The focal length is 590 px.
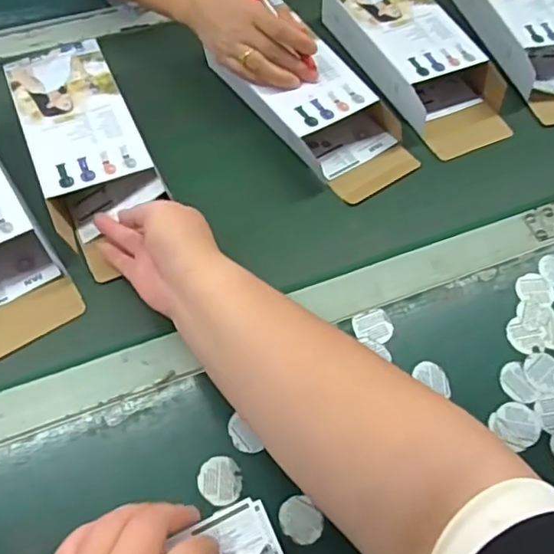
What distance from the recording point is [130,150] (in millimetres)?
523

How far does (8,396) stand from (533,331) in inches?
16.91

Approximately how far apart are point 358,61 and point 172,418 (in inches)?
16.72

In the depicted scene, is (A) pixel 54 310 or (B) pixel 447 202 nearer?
(A) pixel 54 310

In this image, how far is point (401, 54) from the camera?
23.18 inches

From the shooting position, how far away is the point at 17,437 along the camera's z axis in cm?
44.3

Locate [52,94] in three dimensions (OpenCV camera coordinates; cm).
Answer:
(-21.4, -17.4, 55.0)

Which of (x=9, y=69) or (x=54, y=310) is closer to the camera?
(x=54, y=310)

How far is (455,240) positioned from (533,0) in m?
0.295

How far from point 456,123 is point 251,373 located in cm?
37.7

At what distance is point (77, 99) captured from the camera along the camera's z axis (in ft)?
1.799

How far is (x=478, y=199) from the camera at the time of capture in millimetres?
566

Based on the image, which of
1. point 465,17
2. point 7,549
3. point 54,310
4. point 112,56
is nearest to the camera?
point 7,549

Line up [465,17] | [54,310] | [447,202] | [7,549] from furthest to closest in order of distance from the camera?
[465,17]
[447,202]
[54,310]
[7,549]

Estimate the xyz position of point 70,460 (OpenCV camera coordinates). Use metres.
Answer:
(-0.151, 0.134, 0.430)

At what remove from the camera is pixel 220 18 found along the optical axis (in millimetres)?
557

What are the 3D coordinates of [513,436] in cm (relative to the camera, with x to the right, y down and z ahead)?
(18.0, 12.2, 45.5)

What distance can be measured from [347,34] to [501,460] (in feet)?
1.591

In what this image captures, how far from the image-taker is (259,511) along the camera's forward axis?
1.252 feet

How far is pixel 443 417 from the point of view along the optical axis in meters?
0.338

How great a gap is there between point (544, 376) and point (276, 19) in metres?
0.392

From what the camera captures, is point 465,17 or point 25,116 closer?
point 25,116

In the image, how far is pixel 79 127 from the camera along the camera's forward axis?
0.530m
